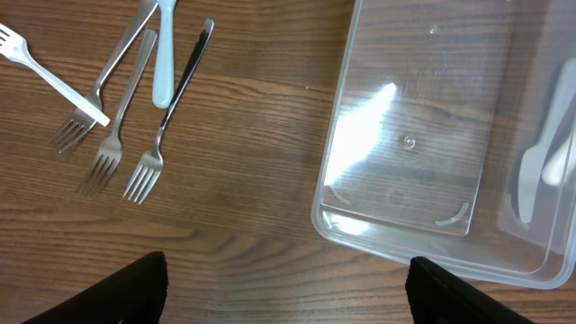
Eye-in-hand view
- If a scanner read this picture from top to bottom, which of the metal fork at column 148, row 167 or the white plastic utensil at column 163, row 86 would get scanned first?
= the white plastic utensil
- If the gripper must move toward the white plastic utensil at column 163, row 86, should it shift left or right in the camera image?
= left
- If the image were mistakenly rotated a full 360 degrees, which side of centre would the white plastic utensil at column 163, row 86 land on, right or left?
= left
